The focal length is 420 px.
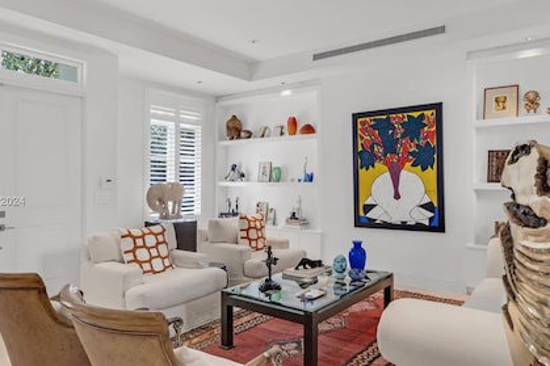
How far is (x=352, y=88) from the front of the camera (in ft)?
18.7

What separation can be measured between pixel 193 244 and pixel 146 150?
156 centimetres

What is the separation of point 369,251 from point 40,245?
3.88 m

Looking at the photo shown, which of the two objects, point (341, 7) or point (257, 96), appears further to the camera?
point (257, 96)

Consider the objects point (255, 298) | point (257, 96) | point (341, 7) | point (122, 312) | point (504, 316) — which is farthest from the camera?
point (257, 96)

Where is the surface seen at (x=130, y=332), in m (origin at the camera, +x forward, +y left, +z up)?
(1.35, 0.47, -0.49)

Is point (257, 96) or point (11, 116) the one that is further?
point (257, 96)

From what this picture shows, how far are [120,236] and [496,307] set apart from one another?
3.06 metres

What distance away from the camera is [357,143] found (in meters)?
5.59

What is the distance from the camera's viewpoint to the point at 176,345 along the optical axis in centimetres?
230

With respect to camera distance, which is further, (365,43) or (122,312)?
(365,43)

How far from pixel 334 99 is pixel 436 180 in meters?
1.81

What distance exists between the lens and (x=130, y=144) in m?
5.86

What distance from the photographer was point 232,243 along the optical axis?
5040 mm

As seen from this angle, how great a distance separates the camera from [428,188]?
5.04 meters

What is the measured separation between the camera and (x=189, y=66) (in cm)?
526

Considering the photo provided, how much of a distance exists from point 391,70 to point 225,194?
3344 mm

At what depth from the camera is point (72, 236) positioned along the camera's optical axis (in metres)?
4.65

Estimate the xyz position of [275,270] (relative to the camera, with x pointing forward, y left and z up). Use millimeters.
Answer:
(4593, 0, -973)

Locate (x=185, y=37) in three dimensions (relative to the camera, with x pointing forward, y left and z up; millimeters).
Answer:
(5011, 1045, 1699)

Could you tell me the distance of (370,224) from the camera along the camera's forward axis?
17.9ft

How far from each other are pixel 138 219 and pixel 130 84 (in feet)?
6.16

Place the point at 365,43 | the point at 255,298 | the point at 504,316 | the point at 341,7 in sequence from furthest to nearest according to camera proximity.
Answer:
the point at 365,43, the point at 341,7, the point at 255,298, the point at 504,316
